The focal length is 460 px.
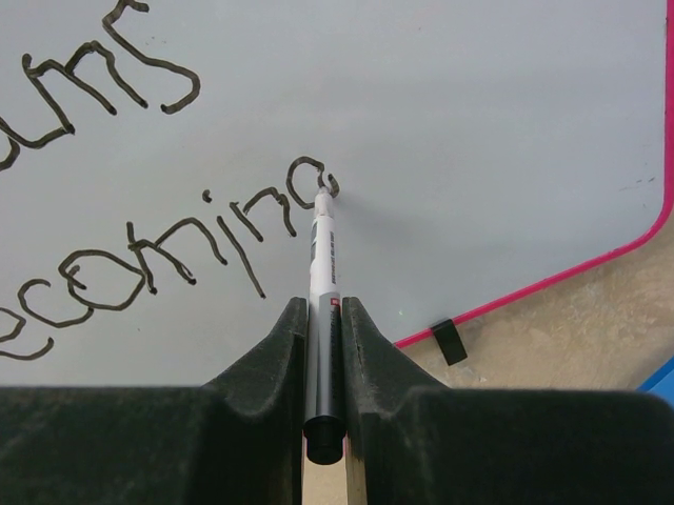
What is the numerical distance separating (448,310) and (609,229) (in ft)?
0.292

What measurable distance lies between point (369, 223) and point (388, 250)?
0.060 feet

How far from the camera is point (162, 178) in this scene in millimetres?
184

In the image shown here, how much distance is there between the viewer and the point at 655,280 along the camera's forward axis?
0.270 metres

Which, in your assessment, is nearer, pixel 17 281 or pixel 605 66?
pixel 605 66

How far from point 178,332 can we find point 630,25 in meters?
0.234

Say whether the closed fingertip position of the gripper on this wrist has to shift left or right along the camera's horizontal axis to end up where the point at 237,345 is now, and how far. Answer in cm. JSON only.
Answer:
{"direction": "left", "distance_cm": 4.8}

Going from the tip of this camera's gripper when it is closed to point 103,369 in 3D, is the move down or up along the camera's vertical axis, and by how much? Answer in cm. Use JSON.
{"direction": "down", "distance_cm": 4.4}

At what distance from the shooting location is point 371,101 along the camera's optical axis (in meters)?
0.179

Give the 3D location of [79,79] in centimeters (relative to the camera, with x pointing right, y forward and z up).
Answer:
(-9.1, 16.0, 6.1)

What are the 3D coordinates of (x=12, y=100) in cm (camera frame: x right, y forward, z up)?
(-11.7, 16.1, 5.5)

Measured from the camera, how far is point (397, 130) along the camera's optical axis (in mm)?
186

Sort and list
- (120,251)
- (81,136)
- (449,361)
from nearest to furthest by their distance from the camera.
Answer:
(81,136), (120,251), (449,361)

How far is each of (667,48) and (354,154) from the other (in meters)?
0.129

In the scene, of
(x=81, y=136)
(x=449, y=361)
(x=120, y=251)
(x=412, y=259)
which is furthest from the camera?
(x=449, y=361)

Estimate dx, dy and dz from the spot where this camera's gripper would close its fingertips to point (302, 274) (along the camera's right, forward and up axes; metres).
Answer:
(-0.013, 0.068, 0.008)

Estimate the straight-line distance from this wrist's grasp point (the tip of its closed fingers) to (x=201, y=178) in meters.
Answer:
0.080

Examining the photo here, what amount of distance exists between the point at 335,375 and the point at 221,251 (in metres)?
0.117

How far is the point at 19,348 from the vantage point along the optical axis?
225mm

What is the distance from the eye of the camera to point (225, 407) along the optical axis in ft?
0.128

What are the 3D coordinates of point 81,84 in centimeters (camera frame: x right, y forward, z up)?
(-9.1, 16.1, 6.0)

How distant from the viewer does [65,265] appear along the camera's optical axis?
20.1cm

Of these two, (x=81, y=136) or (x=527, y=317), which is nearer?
(x=81, y=136)

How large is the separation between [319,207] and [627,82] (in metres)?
0.135

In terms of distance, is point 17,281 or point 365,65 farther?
point 17,281

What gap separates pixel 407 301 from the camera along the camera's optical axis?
0.772 feet

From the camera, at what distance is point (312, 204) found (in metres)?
0.199
